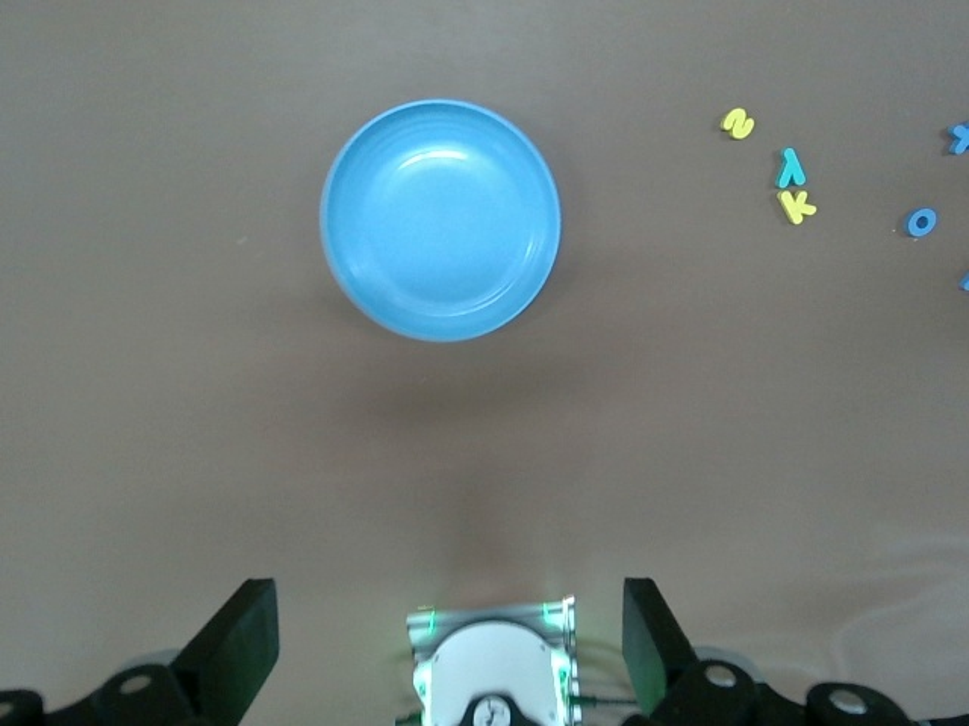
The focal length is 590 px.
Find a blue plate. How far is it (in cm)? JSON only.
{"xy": [442, 220], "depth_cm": 49.9}
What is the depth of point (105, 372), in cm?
54.0
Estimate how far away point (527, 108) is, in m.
0.477
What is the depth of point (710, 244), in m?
0.527
